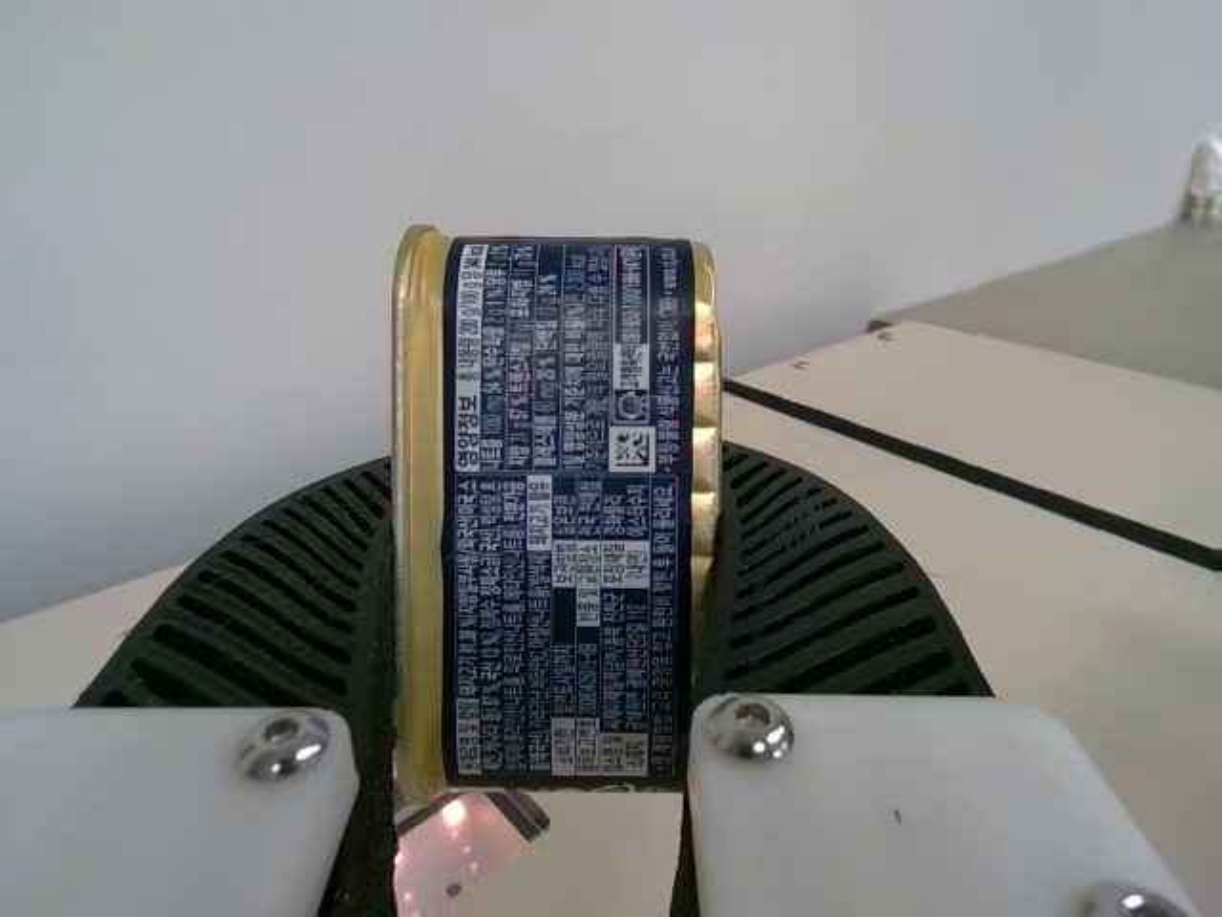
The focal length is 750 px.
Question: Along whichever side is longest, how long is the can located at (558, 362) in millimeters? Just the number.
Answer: 78

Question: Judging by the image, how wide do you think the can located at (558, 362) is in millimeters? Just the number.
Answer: 45

